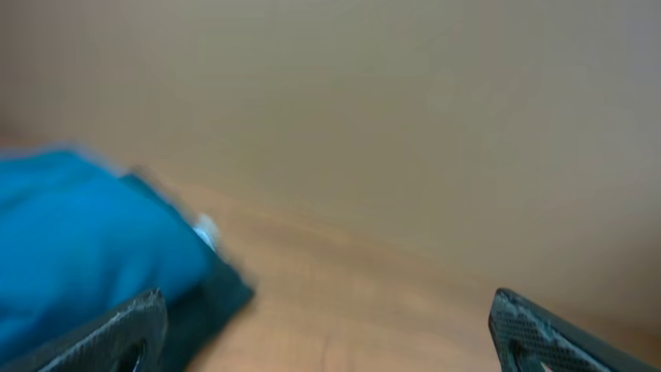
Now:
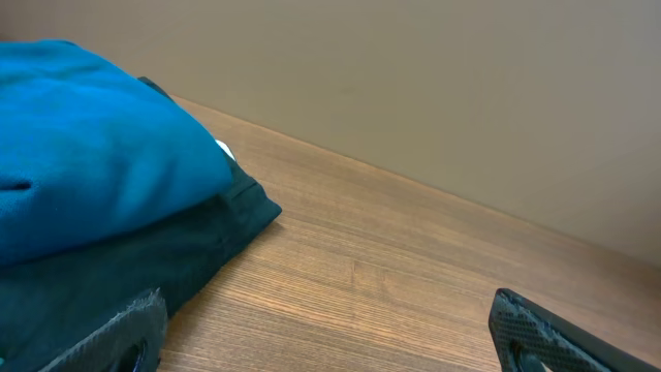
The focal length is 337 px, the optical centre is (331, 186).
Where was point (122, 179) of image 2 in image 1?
[108, 289]
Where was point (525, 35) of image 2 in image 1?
[474, 120]
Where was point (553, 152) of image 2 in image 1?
[511, 218]
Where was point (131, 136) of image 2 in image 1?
[119, 246]
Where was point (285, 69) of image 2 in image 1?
[263, 150]
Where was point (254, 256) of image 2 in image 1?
[227, 341]
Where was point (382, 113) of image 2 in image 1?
[354, 186]
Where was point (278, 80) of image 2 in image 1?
[257, 158]
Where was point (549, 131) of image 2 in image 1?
[506, 200]
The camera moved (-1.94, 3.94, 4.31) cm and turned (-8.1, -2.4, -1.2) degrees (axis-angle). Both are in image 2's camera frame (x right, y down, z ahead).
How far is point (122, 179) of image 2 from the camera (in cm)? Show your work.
Match in image 1: (108, 289)
Lens distortion: small
Without the rotation = (108, 289) rotated by (8.1, 2.4, 1.2) degrees = (133, 233)
Shift in y = 233 − 179 = 54 px
Pixels from centre = 233 − 186 = 47 px
Depth = (focal length × move down − pixels from centre × move ahead) / shift = (337 × 3.94 − 47 × 4.31) / 54 = (1327.78 − 202.57) / 54 = 1125.21 / 54 = 20.8 cm
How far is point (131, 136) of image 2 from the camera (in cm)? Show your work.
Match in image 1: (119, 246)
Lens distortion: small
Without the rotation = (119, 246) rotated by (8.1, 2.4, 1.2) degrees = (140, 193)
Shift in y = 193 − 136 = 57 px
Pixels from centre = 193 − 186 = 7 px
Depth = (focal length × move down − pixels from centre × move ahead) / shift = (337 × 3.94 − 7 × 4.31) / 57 = (1327.78 − 30.17) / 57 = 1297.61 / 57 = 22.8 cm
